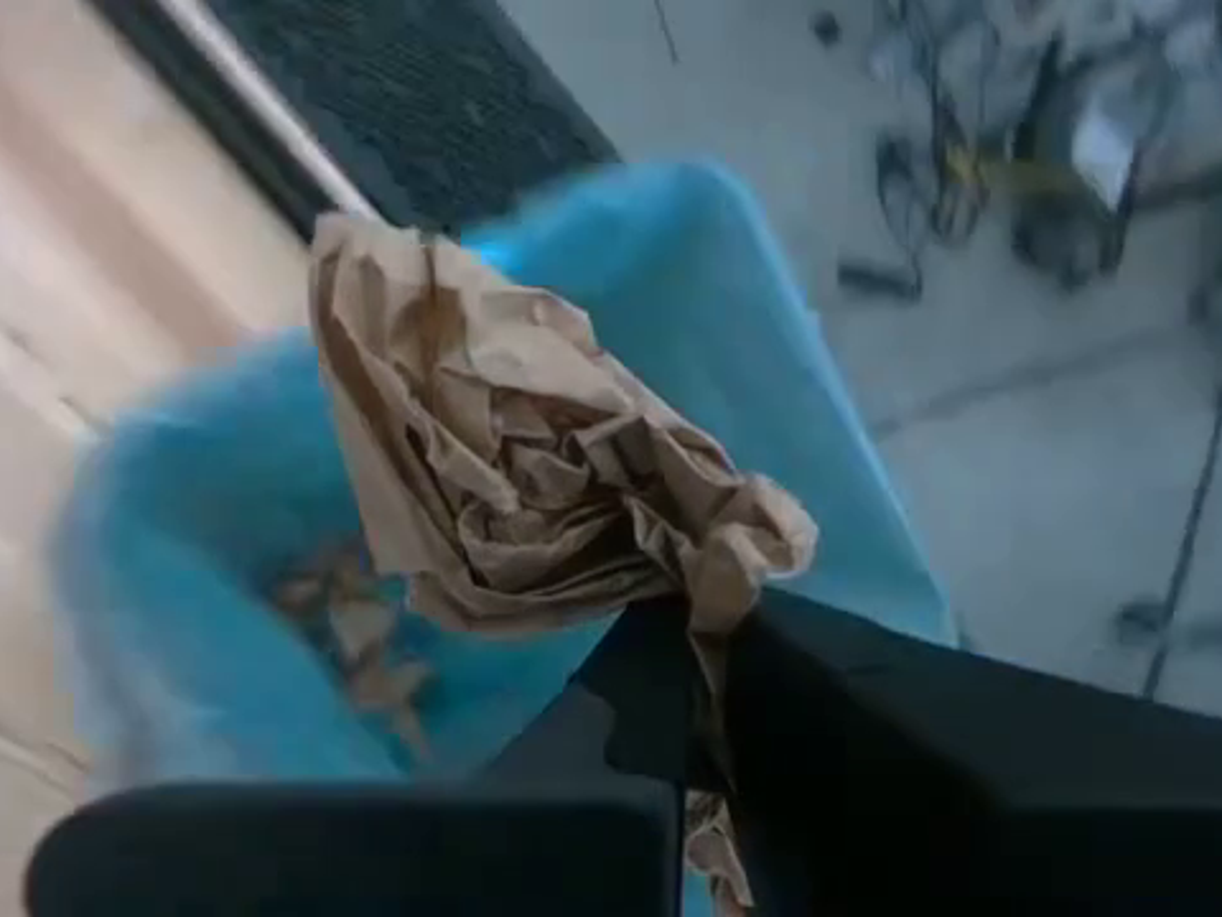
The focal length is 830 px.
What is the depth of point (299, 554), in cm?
30.1
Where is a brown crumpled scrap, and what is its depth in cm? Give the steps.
Pixel: (515, 447)
Opposite edges: (420, 612), (597, 345)
Span in the image = √((597 - 420)² + (612 - 345)²) = 320 px
Physical span ≈ 4.2 cm
Distance from the camera = focal length · physical span / span in the image = 830 · 4.2 / 320 = 10.9 cm
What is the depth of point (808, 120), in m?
2.025
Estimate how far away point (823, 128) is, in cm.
205.6
